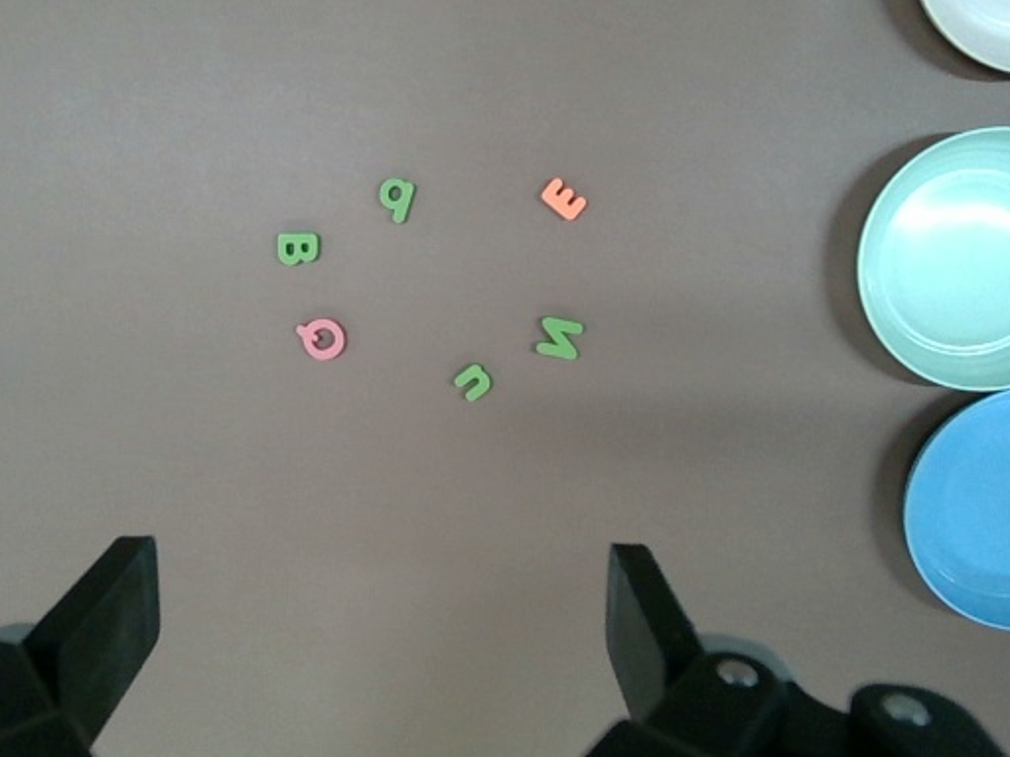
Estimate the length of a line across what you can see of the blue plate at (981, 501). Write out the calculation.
Physical span ≈ 17.8 cm
Edge pixels: (980, 401), (980, 621)
Span in the image = 621 - 401 = 220 px
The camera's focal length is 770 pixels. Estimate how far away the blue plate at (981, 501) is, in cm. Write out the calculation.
Distance from the camera = focal length * physical span / span in the image = 770 * 17.8 / 220 = 62.3 cm
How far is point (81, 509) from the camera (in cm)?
63.2
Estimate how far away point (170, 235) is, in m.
0.606
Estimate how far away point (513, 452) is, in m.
0.616
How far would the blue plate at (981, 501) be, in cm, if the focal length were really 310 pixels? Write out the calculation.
Distance from the camera = focal length * physical span / span in the image = 310 * 17.8 / 220 = 25.1 cm
